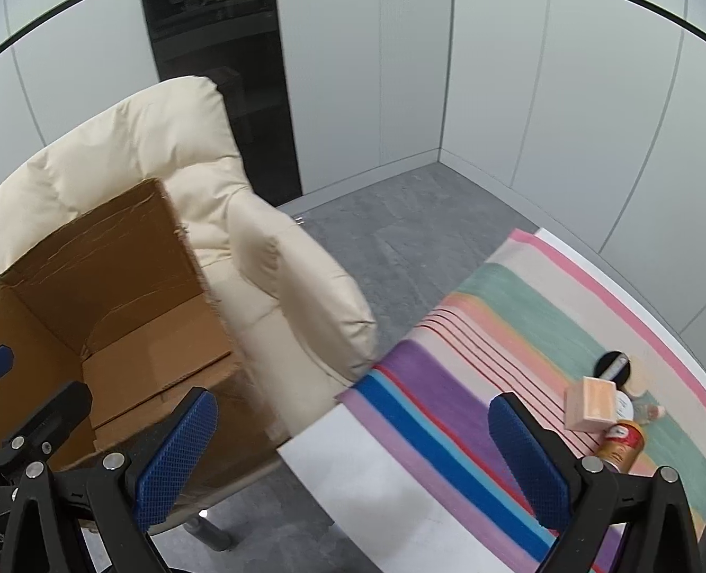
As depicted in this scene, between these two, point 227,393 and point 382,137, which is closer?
point 227,393

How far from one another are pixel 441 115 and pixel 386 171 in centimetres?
39.6

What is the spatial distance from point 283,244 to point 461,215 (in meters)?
1.03

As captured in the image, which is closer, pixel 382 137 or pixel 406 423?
pixel 406 423

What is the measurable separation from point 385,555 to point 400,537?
2.4cm

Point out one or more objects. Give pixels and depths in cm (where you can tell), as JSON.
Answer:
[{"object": "peach box", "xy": [592, 403], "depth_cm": 26.1}, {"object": "brown-gold bottle", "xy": [620, 444]}, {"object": "striped cloth", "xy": [535, 367], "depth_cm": 34.2}]

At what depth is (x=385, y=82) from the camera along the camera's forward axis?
3.479ft

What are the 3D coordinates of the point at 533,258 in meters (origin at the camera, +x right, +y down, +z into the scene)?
(0.284, -0.045, 0.456)

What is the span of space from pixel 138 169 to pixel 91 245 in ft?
0.67

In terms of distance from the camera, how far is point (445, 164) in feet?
4.92

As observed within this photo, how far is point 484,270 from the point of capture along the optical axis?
45.5 centimetres

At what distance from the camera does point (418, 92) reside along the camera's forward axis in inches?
46.07

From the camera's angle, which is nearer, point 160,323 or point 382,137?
point 160,323

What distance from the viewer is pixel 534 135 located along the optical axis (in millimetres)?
997

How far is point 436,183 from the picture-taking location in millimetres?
1394

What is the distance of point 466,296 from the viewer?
0.42 meters

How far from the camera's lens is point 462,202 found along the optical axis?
129.6 cm

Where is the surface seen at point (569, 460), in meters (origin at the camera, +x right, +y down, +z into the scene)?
(0.057, 0.045, 0.062)
